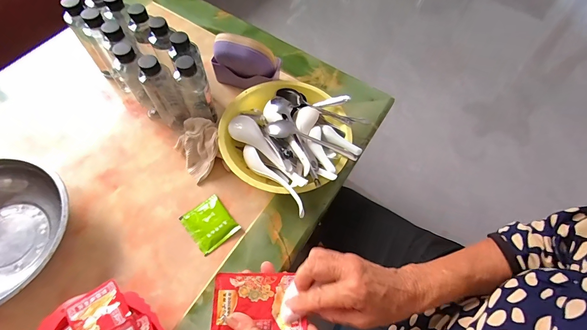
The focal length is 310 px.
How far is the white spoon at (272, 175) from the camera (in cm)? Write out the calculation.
Edges: (243, 150), (304, 209)
Physical span across the line of sight ≈ 15.0 cm
Span in the image = sqrt((304 - 243)^2 + (209 - 150)^2) = 85 px
Distance = focal length * physical span / span in the image = 310 * 15.0 / 85 = 54.7 cm
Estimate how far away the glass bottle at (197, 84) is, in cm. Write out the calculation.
Edges: (185, 55), (214, 122)
Physical span across the line of sight ≈ 13.9 cm
Span in the image = sqrt((214 - 185)^2 + (122 - 55)^2) = 73 px
Distance = focal length * physical span / span in the image = 310 * 13.9 / 73 = 59.0 cm
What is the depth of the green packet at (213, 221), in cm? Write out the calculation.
Edges: (196, 206), (223, 243)
Physical span across the line of sight ≈ 8.3 cm
Span in the image = sqrt((223 - 196)^2 + (243 - 206)^2) = 46 px
Distance = focal length * physical span / span in the image = 310 * 8.3 / 46 = 55.9 cm
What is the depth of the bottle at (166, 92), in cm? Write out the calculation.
Edges: (142, 55), (182, 128)
Physical span across the line of sight ≈ 15.9 cm
Span in the image = sqrt((182 - 142)^2 + (128 - 55)^2) = 83 px
Distance = focal length * physical span / span in the image = 310 * 15.9 / 83 = 59.4 cm
